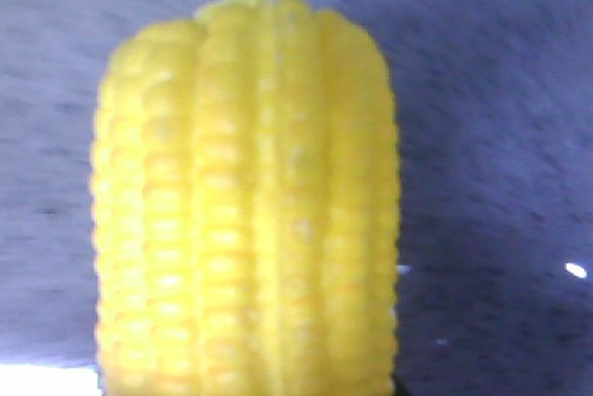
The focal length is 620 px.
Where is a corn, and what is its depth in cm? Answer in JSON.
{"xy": [247, 182], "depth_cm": 8.9}
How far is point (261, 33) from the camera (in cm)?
9.3
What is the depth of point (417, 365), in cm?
17.1
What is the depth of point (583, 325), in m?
0.169
